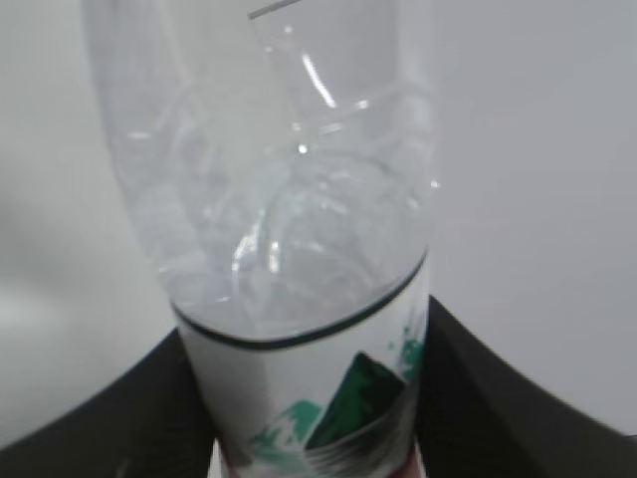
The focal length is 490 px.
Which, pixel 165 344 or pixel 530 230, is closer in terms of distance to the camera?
pixel 165 344

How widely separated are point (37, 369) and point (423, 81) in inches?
10.70

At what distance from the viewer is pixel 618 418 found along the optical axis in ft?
1.030

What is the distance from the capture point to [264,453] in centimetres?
8.8

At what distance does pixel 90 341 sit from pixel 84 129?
105 millimetres

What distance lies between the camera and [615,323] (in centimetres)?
32.4

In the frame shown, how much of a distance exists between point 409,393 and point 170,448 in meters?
0.045

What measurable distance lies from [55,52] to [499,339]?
32.2 centimetres

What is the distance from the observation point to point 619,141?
34.3 centimetres

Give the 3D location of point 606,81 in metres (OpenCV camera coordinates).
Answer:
(0.204, -0.100, 0.353)

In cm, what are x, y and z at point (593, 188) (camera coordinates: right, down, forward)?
(19.0, -2.3, 34.3)

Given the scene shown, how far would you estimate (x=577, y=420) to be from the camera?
69mm

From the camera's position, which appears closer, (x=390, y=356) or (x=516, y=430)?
(x=516, y=430)

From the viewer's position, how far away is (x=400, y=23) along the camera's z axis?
12.87 inches

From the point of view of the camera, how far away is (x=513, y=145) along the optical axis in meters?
0.365

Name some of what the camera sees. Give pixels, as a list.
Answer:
- bottle (290, 250)

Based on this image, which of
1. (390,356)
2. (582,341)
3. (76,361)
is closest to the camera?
(390,356)

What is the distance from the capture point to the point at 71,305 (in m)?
0.215
